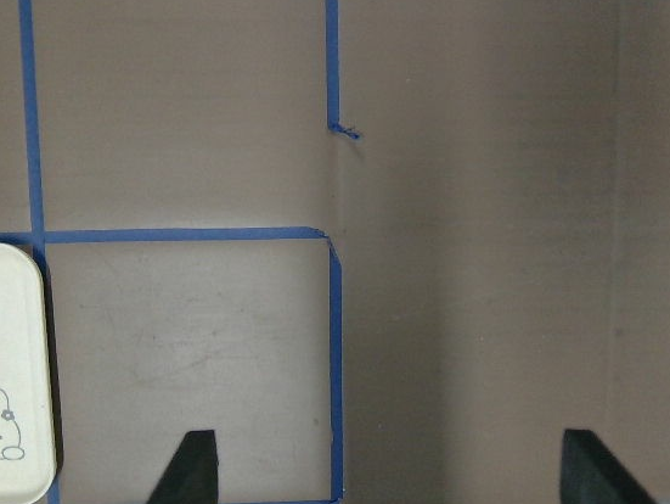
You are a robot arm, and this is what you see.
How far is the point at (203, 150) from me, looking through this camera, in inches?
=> It's roughly 18.0 inches from the lens.
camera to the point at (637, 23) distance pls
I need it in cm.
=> 45.4 centimeters.
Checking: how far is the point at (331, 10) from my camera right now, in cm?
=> 44.7 centimeters from the camera.
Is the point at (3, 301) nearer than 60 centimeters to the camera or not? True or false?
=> true
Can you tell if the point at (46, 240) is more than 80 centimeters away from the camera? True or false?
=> false
